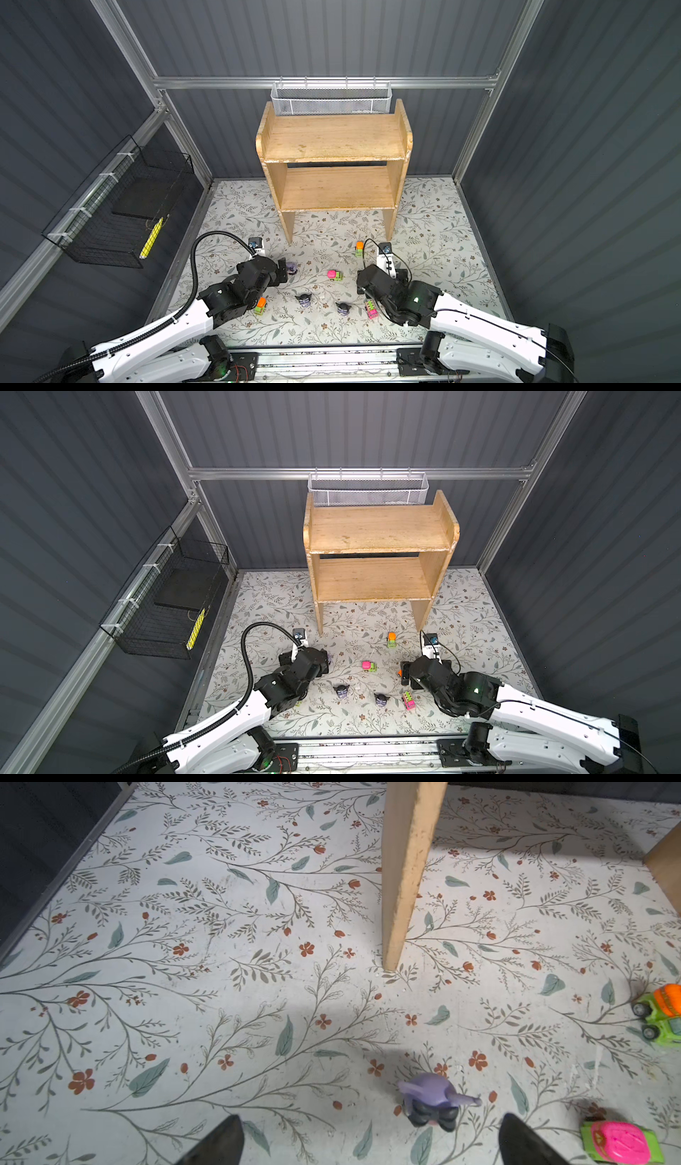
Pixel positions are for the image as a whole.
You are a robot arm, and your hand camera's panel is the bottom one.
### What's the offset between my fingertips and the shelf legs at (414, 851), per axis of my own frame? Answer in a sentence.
Shift 2.8 centimeters to the right, 7.9 centimeters up and 11.2 centimeters forward.

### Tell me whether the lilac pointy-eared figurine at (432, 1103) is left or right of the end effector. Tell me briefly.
Looks like right.

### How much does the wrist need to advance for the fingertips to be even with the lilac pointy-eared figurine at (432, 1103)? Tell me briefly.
5.9 centimeters ahead.

